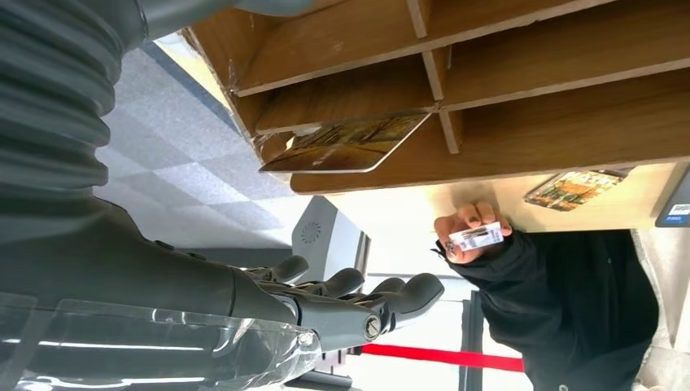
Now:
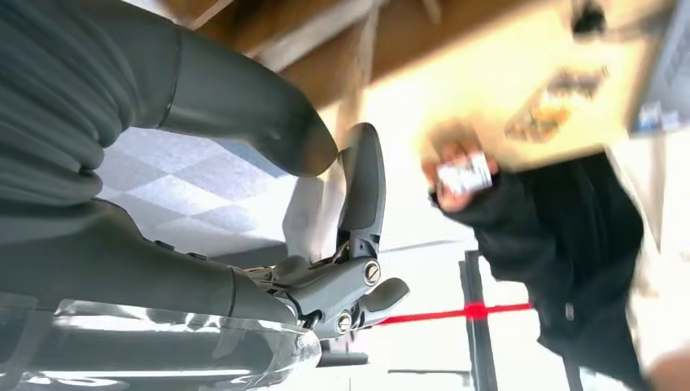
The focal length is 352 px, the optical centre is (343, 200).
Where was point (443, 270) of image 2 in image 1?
[446, 306]
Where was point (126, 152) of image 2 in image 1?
[158, 134]
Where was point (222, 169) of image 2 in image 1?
[246, 167]
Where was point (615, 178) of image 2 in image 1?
[636, 259]
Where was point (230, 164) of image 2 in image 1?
[254, 163]
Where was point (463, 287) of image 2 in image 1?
[463, 330]
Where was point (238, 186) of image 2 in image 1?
[258, 185]
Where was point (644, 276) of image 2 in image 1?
[652, 367]
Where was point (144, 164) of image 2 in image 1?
[174, 148]
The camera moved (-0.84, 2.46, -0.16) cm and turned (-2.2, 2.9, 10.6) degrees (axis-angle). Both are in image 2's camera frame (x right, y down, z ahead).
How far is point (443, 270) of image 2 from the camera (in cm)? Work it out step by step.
Match in image 1: (446, 306)
Lens distortion: small
Corrected for the turn = (446, 306) rotated by (2.2, -2.9, -10.6) degrees = (442, 272)
Disparity in y = 272 - 270 = 2 px, too small to triangulate
Depth by eye: about 391.8 cm
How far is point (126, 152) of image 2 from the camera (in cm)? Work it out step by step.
Match in image 1: (158, 134)
Lens distortion: small
Corrected for the turn = (158, 134) rotated by (2.2, -2.9, -10.6) degrees = (123, 156)
Disparity in y = 156 - 152 = 4 px, too small to triangulate
Depth by eye: about 198.8 cm
